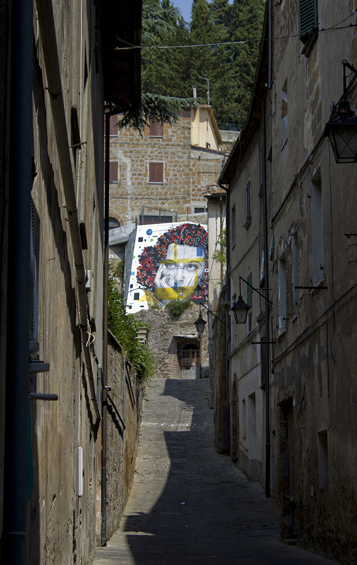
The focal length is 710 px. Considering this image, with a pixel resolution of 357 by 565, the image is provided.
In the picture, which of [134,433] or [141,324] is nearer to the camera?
[134,433]

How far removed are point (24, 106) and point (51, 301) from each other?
2.00 m

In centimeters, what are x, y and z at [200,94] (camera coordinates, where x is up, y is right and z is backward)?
(1529, 183, -5769)

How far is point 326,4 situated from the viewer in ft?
31.6

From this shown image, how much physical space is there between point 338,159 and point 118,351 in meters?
8.58

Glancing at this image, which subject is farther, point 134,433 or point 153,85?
point 153,85

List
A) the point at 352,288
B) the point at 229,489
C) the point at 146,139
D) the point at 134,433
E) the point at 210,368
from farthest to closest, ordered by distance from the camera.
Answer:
the point at 146,139
the point at 210,368
the point at 134,433
the point at 229,489
the point at 352,288

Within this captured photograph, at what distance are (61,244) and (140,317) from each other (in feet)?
112

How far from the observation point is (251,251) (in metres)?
18.8

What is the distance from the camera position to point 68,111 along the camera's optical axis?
5.52m

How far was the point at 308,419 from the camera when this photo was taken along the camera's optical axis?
10.1 meters

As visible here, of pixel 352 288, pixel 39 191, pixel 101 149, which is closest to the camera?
pixel 39 191

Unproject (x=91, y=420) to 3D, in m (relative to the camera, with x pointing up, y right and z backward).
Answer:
(-1.89, -1.19, -9.71)

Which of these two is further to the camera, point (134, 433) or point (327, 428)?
point (134, 433)

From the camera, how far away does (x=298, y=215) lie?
1120 centimetres

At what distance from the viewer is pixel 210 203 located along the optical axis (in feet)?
101

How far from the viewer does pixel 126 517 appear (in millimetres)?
14031

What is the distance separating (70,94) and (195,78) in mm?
52703

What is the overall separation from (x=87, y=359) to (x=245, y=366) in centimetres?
1182

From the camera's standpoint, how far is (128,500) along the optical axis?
15.6 m

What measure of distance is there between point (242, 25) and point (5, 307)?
203 ft

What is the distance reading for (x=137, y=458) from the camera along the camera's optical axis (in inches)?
785

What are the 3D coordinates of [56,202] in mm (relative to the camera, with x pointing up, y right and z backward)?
(533, -810, -4707)
